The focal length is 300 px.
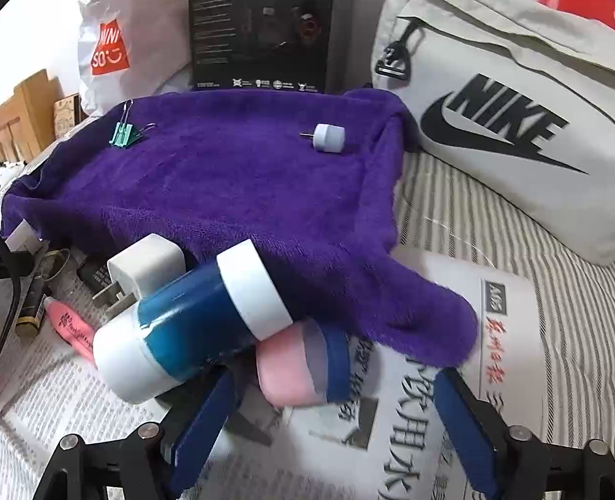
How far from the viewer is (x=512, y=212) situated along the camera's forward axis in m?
0.212

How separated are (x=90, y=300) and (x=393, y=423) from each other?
174 mm

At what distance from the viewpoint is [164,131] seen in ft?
0.966

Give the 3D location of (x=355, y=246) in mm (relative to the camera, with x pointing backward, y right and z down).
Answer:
(-115, 18, -2)

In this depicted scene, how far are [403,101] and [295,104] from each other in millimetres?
101

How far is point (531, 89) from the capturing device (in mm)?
159

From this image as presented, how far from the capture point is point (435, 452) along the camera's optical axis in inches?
3.61

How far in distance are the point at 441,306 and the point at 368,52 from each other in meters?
0.408

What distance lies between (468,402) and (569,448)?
0.039m

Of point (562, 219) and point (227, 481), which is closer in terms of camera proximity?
point (227, 481)

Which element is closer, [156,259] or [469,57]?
[156,259]

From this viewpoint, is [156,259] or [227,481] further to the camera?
[156,259]

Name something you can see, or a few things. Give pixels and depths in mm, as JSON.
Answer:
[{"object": "Nike bag", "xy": [550, 117], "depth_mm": 154}, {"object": "white charger", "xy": [144, 269], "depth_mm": 115}]

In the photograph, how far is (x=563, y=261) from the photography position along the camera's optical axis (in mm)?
173

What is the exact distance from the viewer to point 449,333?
4.38 inches

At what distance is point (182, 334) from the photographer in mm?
91

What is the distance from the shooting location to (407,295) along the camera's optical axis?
0.356 feet

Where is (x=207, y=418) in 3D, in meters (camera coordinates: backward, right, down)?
(-0.079, -0.032, 0.050)
